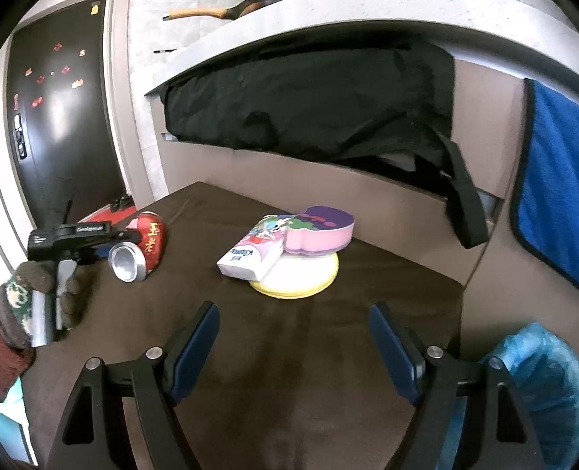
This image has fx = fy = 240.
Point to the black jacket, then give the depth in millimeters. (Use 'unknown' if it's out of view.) (x=315, y=97), 254 millimetres
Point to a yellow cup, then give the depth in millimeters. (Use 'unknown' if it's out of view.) unknown
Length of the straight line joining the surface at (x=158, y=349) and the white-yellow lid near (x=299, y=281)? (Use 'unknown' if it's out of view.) Approximately 185 millimetres.
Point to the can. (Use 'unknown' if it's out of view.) (x=142, y=250)
